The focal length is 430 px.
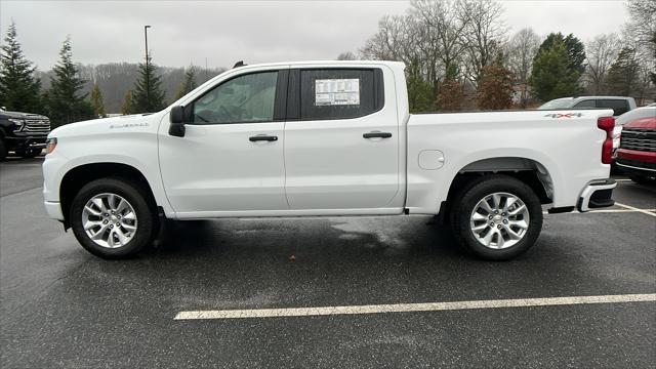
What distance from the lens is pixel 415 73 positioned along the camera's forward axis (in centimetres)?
4047

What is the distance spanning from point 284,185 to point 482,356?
7.76 feet

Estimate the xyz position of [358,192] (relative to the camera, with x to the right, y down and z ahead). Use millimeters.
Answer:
(302, 77, 4285)

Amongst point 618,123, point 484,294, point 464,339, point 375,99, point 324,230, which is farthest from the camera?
point 618,123

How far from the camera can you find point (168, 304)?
11.6ft

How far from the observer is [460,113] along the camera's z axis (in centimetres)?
430

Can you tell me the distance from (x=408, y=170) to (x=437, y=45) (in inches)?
1834

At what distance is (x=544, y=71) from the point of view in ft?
153

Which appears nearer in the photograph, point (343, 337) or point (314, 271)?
point (343, 337)

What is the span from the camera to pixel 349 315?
10.8ft

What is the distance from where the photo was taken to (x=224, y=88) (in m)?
4.34

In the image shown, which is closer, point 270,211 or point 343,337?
point 343,337

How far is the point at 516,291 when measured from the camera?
370 cm

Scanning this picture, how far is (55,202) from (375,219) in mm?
3924

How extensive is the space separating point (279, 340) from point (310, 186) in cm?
170

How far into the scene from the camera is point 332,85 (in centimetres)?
434

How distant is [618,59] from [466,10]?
66.2 ft

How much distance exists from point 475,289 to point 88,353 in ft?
9.88

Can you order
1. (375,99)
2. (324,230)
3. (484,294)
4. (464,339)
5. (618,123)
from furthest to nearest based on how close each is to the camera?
(618,123) > (324,230) > (375,99) > (484,294) > (464,339)

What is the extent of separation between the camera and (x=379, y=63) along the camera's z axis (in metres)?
4.46

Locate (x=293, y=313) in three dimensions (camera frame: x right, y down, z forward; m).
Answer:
(-0.27, 1.00, 3.35)

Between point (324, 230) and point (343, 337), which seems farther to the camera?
point (324, 230)

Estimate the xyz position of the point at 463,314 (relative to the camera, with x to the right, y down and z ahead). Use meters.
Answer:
(1.04, 1.00, 3.30)
